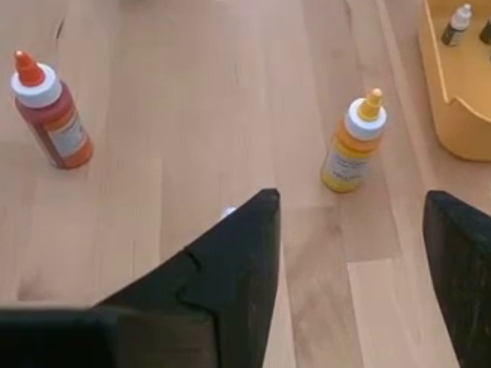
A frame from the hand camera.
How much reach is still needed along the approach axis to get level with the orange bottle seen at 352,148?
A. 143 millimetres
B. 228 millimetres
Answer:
B
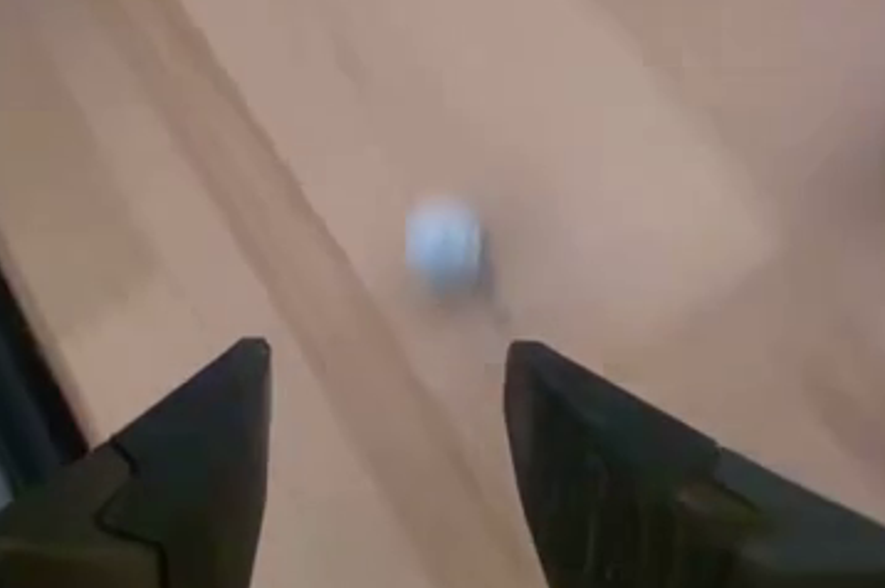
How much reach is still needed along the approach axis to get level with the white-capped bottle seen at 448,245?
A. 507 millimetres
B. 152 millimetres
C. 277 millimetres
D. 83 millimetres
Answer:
D
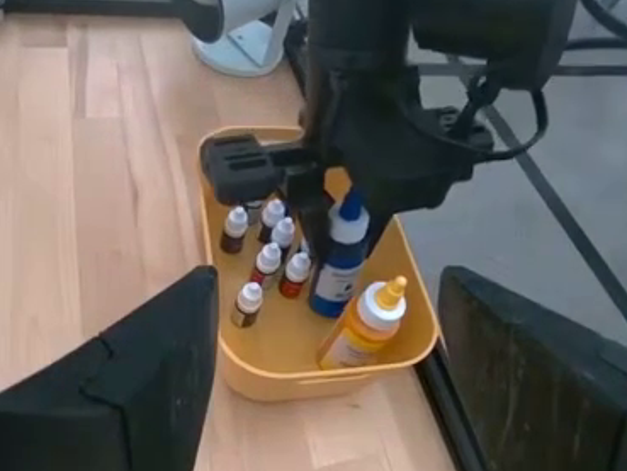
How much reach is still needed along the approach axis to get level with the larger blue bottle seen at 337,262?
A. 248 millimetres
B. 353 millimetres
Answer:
A
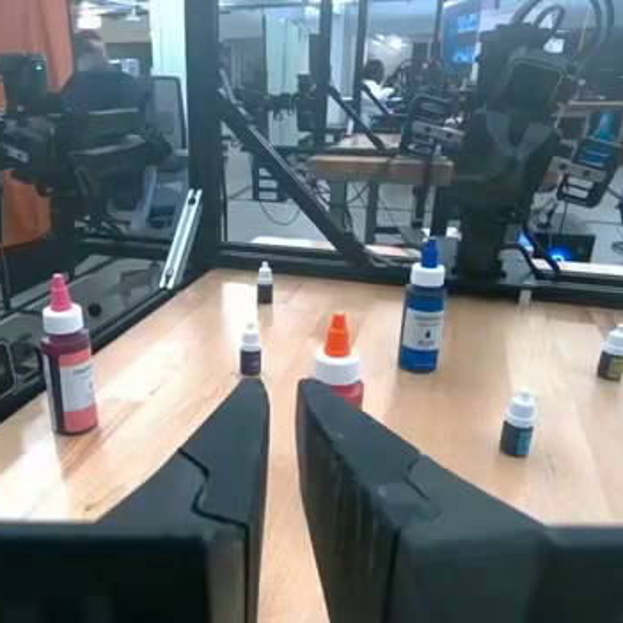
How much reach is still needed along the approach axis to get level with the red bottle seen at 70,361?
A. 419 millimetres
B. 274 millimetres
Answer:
B
